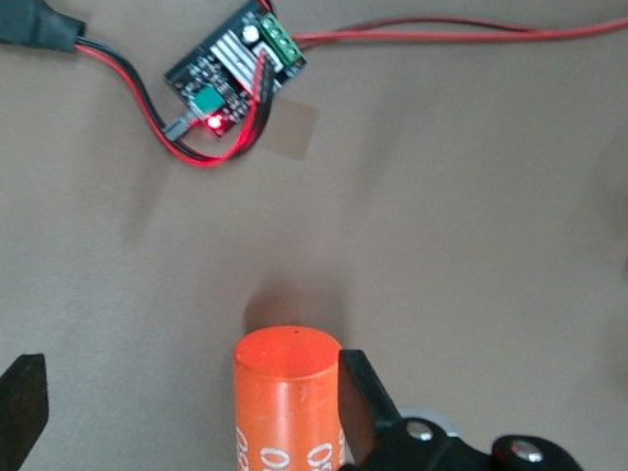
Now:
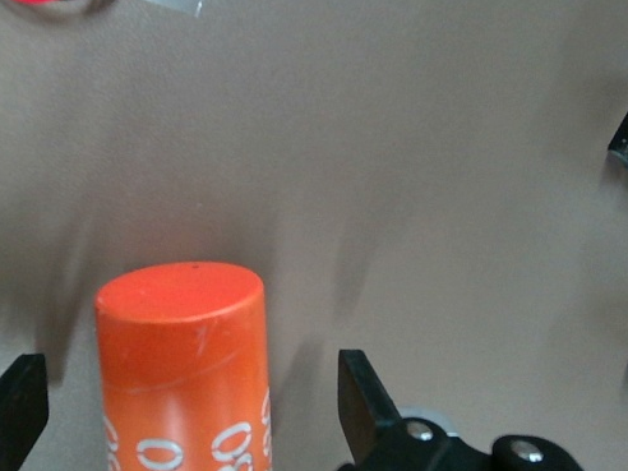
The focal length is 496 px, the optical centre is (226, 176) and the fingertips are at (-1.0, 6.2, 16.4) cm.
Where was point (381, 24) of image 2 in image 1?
[437, 160]
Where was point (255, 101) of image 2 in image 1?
[341, 216]
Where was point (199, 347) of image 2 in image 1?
[302, 397]
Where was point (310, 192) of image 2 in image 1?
[379, 278]
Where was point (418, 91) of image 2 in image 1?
[465, 206]
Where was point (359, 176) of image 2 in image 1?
[416, 267]
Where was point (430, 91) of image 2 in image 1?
[475, 206]
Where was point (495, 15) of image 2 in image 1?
[531, 149]
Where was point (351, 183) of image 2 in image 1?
[410, 272]
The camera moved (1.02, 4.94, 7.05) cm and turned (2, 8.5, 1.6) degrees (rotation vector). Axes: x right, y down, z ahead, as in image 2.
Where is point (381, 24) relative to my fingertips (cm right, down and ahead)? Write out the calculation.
In image 1: (437, 160)
Lens distortion: small
Without the rotation = (437, 160) rotated by (-2, -8.5, -1.6) degrees = (354, 173)
Parallax in y = 173 - 24 = 149 px
Pixels from centre = 173 - 176 = -3 px
Depth = (focal length * move down - pixels from centre * move ahead) / parallax = (496 * 4.94 - (-3) * 7.05) / 149 = (2450.24 - (-21.15)) / 149 = 2471.39 / 149 = 16.6 cm
Right of the camera = (x - centre x) * depth / focal length = (381 - 226) * 16.6 / 496 = 5.2 cm
Down from the camera = (y - centre y) * depth / focal length = (24 - 176) * 16.6 / 496 = -5.1 cm
From the fingertips = (right, down, depth) - fingertips = (5.2, -5.1, 16.6) - (-1.0, 6.2, 16.4) = (6.2, -11.3, 0.2) cm
Between the fingers? no
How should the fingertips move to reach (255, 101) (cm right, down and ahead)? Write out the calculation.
In image 1: (341, 216)
Lens distortion: small
Without the rotation = (341, 216) rotated by (-2, -8.5, -1.6) degrees = (267, 230)
Parallax in y = 230 - 101 = 129 px
Pixels from centre = 230 - 176 = 54 px
Depth = (focal length * move down - pixels from centre * move ahead) / parallax = (496 * 4.94 - 54 * 7.05) / 129 = (2450.24 - 380.7) / 129 = 2069.54 / 129 = 16.0 cm
Right of the camera = (x - centre x) * depth / focal length = (255 - 226) * 16.0 / 496 = 0.9 cm
Down from the camera = (y - centre y) * depth / focal length = (101 - 176) * 16.0 / 496 = -2.4 cm
From the fingertips = (right, down, depth) - fingertips = (0.9, -2.4, 16.0) - (-1.0, 6.2, 16.4) = (1.9, -8.6, -0.4) cm
Between the fingers? no
